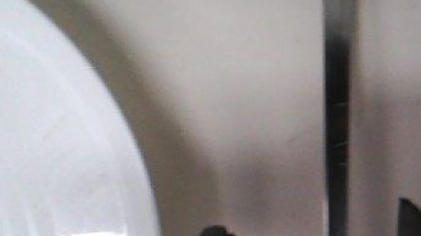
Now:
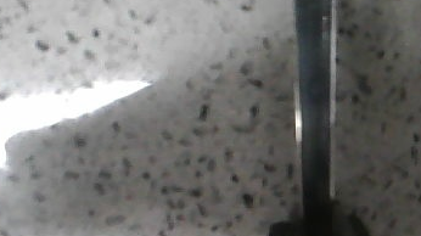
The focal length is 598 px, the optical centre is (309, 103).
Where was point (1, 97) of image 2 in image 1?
out of view
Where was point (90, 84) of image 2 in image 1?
out of view
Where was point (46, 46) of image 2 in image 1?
out of view
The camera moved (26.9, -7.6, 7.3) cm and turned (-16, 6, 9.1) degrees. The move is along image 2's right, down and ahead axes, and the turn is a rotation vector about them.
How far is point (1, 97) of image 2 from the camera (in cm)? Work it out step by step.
Match in image 1: out of view, so can't triangulate
Depth by eye ≈ 11.1 cm
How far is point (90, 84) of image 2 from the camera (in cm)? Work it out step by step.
Match in image 1: out of view, so can't triangulate
Depth by eye ≈ 11.2 cm
